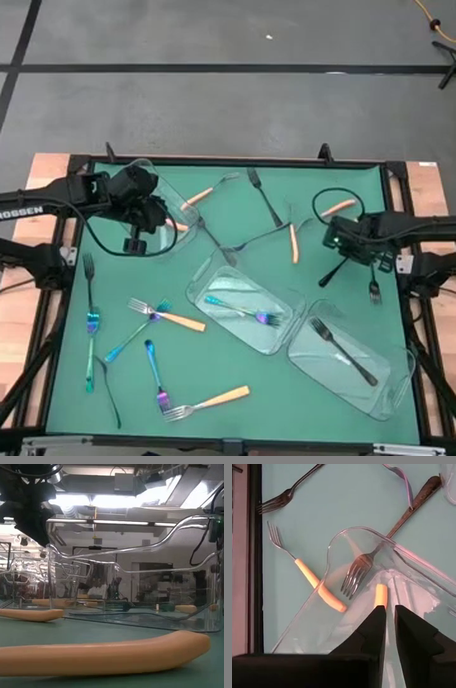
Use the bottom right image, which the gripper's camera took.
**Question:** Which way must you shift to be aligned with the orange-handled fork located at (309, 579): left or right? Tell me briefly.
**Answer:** Hmm, left.

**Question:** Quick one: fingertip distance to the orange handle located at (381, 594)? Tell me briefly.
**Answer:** 141mm away.

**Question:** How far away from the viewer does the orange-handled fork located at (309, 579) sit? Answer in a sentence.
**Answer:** The depth is 291mm.

